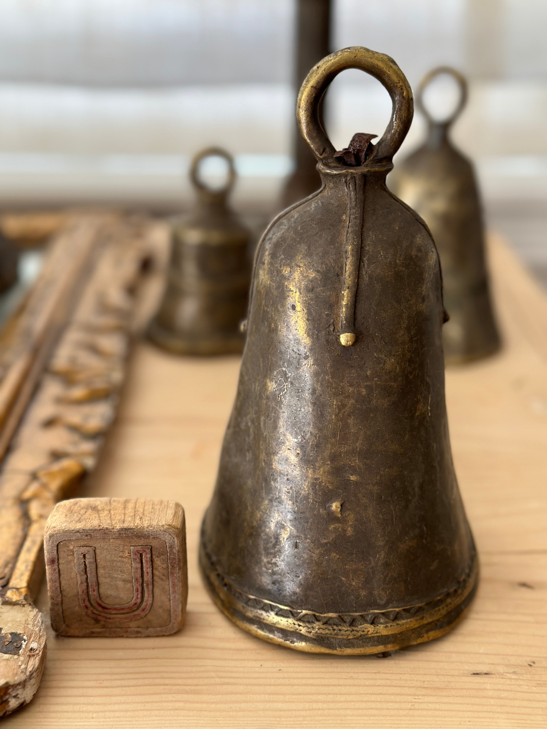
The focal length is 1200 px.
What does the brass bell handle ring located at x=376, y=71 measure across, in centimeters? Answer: 2.7 centimeters
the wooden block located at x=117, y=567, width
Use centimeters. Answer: 3.4 centimeters
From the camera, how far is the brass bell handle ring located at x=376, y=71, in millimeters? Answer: 269 millimeters
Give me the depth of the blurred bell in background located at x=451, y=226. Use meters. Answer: 0.442 meters
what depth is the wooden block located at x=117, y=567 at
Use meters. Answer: 0.287 meters
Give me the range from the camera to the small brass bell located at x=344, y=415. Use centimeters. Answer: 27.9 centimeters
